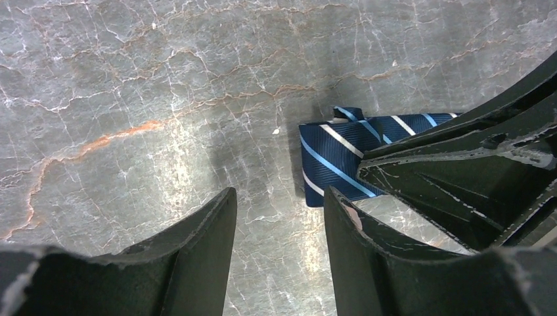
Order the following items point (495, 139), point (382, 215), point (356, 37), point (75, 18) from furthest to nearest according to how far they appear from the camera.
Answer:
1. point (382, 215)
2. point (356, 37)
3. point (75, 18)
4. point (495, 139)

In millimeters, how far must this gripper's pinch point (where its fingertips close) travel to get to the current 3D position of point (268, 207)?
65

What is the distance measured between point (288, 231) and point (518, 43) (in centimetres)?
24.7

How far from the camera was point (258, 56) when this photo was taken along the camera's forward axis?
198 millimetres

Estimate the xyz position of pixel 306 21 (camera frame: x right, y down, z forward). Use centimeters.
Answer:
(1.7, -9.8, 20.2)

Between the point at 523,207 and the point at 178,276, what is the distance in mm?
141

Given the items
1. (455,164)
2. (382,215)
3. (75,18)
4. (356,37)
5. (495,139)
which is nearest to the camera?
(495,139)

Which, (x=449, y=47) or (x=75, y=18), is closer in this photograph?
(x=75, y=18)

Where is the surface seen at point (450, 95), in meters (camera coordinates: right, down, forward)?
(0.136, -0.052, 0.230)

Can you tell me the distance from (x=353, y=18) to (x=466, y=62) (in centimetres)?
10.3

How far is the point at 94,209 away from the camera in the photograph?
189 millimetres

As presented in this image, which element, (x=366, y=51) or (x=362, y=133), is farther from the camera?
(x=366, y=51)

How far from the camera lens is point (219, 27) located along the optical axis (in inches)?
7.55

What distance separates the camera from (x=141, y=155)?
19.1 cm

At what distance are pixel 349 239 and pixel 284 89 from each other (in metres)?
0.14

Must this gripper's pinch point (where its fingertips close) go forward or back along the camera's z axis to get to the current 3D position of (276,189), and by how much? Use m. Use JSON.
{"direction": "forward", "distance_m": 0.062}

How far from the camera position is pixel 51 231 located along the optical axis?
186 mm

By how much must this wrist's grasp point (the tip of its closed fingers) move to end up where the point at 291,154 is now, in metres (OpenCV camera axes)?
(0.008, -0.022, 0.061)

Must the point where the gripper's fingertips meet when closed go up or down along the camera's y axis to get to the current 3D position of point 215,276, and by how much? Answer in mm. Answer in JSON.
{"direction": "down", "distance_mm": 23}

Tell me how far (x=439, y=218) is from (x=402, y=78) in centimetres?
11.5

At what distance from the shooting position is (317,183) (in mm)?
190

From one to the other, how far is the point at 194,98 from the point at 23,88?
0.10 m

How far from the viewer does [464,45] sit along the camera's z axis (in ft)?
0.75

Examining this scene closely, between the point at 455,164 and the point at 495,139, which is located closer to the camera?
the point at 495,139

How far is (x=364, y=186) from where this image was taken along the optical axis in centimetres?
19.1

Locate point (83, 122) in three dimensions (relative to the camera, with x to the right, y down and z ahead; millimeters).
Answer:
(-129, -23, 183)

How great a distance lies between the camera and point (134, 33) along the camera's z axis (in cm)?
18.2
